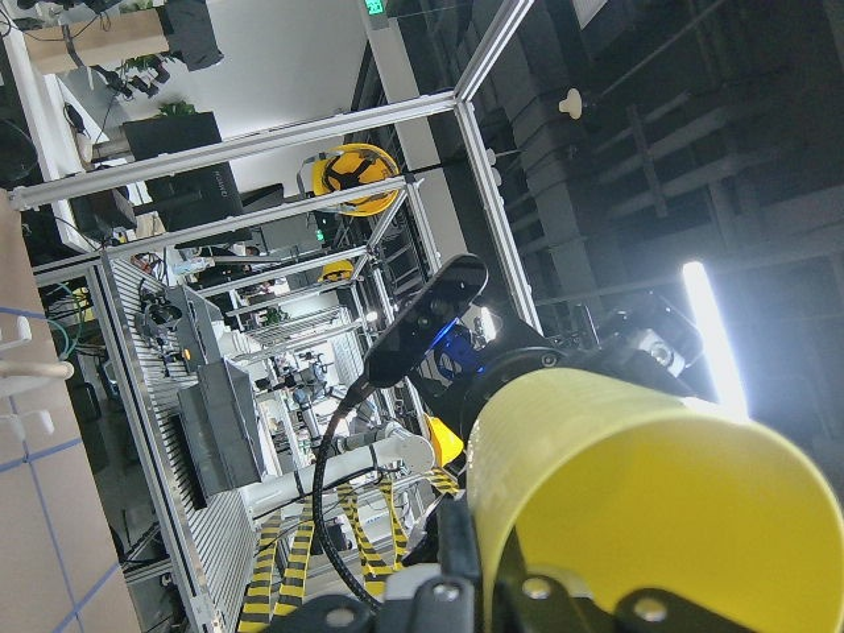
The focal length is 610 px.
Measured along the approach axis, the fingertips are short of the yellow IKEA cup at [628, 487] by 18 millimetres.
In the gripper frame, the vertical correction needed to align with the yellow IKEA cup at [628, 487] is 7 millimetres up.
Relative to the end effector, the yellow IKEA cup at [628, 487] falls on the right.
